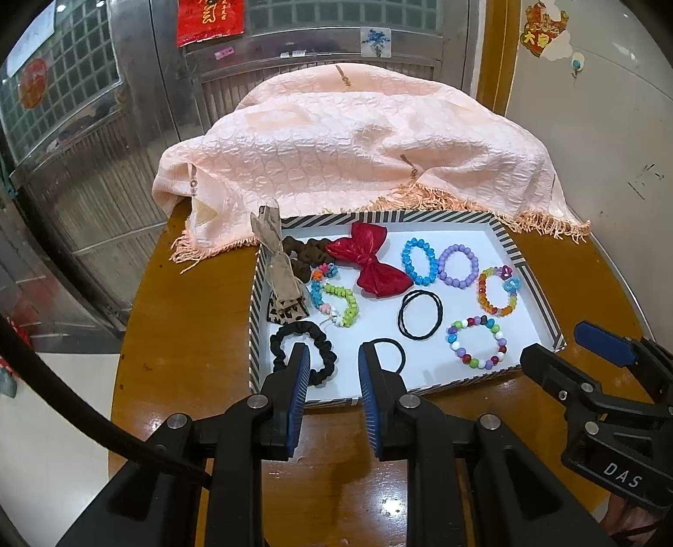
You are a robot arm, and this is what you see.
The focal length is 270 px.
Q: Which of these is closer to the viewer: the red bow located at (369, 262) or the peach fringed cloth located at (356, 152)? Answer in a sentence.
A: Between the peach fringed cloth located at (356, 152) and the red bow located at (369, 262), the nearer to the camera turns out to be the red bow.
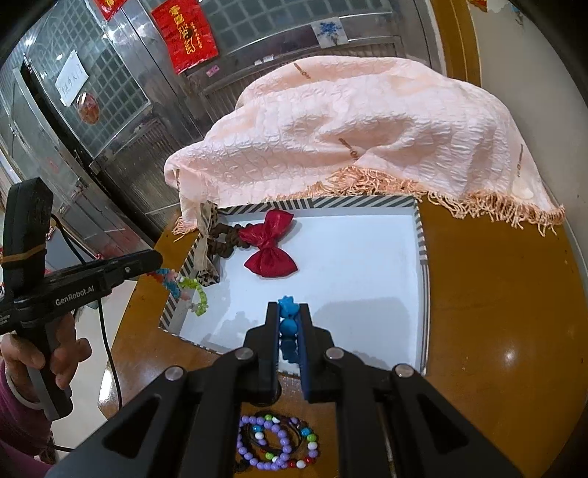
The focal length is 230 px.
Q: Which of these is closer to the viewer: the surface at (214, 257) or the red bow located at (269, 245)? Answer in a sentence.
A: Between the red bow located at (269, 245) and the surface at (214, 257), the nearer to the camera turns out to be the red bow located at (269, 245).
